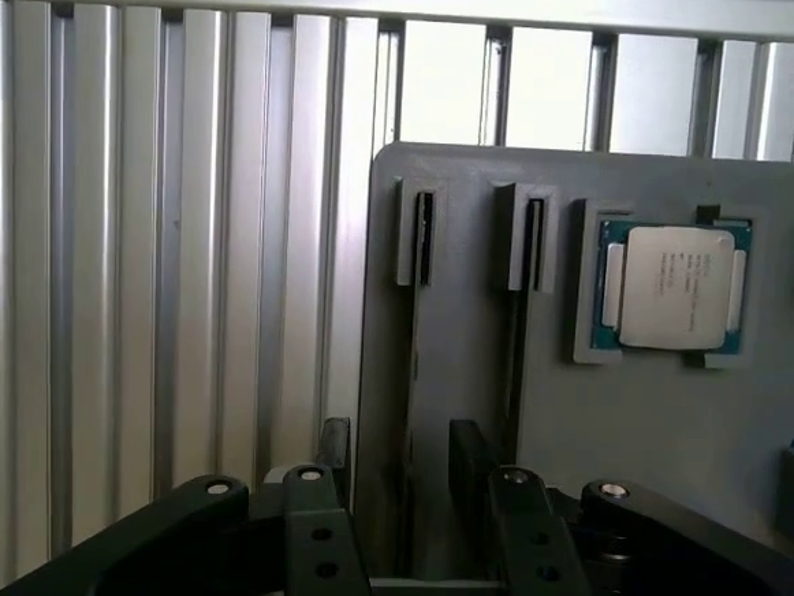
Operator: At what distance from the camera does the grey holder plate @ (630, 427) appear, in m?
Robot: ~0.201 m.
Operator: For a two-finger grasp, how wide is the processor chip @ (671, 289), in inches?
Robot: ~1.5 in.
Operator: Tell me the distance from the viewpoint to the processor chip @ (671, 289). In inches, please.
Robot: ~7.2 in.
